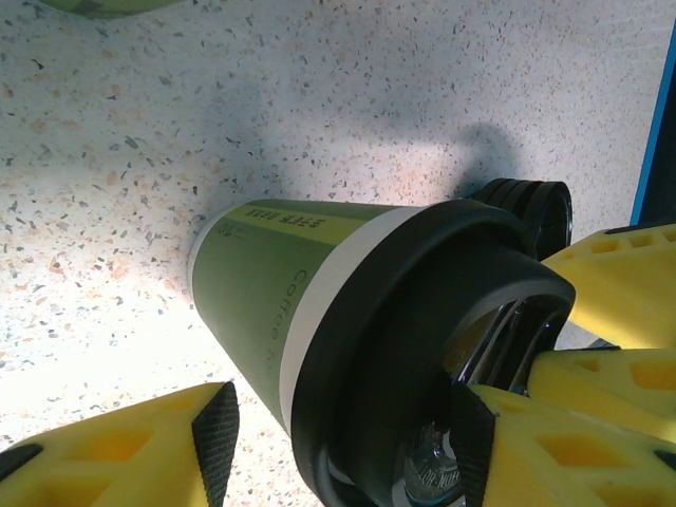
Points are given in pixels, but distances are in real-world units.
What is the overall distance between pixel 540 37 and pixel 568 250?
21.8 cm

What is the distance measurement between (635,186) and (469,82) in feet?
1.229

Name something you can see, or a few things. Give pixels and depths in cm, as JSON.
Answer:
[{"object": "takeout coffee", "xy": [263, 285], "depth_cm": 11.0}]

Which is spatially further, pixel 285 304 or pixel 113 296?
pixel 113 296

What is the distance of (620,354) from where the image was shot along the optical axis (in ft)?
0.341

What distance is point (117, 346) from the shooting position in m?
0.164

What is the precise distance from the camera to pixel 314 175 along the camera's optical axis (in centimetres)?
20.4

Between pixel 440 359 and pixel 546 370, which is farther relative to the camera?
pixel 546 370

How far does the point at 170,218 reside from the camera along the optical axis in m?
0.166

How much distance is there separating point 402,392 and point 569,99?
1.201 feet

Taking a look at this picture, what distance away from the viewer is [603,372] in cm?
10.1

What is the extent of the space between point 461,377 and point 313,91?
149mm

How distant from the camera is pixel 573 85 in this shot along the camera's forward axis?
347mm

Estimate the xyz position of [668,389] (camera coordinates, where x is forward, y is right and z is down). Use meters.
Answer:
(0.095, 0.077, 0.032)

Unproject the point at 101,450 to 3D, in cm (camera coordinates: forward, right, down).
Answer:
(6.7, -3.9, 3.3)

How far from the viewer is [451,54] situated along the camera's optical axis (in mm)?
246

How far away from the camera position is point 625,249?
5.82 inches

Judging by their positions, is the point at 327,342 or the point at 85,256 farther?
the point at 85,256
